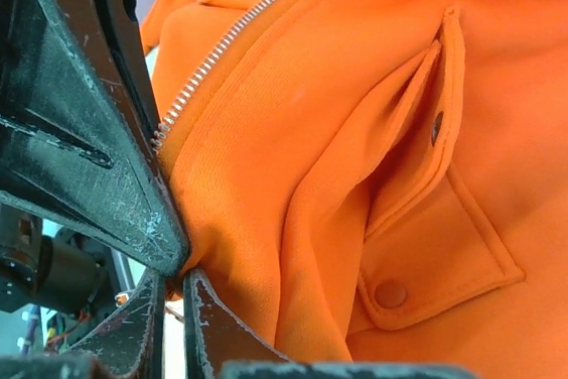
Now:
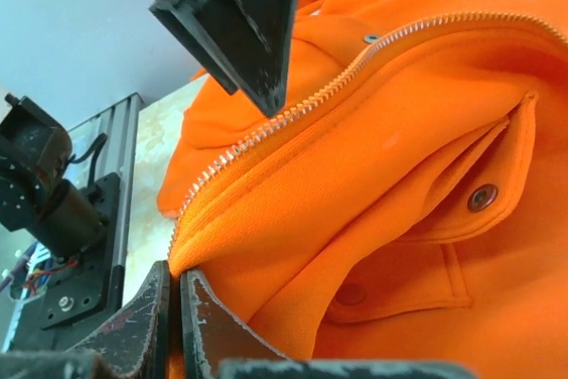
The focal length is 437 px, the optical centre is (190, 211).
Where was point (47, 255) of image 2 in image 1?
[55, 311]
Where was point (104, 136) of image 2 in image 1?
hidden
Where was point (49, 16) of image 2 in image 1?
out of view
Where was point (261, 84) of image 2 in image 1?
moved
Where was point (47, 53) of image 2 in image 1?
out of view
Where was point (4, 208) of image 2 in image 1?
out of view
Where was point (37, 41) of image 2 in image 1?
out of view
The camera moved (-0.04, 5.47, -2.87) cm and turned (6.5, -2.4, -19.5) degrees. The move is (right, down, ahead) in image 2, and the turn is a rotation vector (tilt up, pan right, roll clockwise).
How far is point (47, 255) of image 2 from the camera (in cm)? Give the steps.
Same point in image 1: (55, 311)
Lens distortion: small
Without the rotation = (55, 311) rotated by (-6.5, 2.4, 19.5) degrees = (37, 313)
Parallax in y = 313 - 255 = 58 px
Pixels from centre = 313 - 211 = 102 px
Depth = (focal length * move down - pixels from centre * move ahead) / parallax = (437 * 5.47 - 102 * (-2.87)) / 58 = (2390.39 - (-292.74)) / 58 = 2683.13 / 58 = 46.3 cm
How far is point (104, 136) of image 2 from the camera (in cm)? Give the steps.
Same point in image 1: hidden, so can't triangulate
Estimated depth: about 61.6 cm
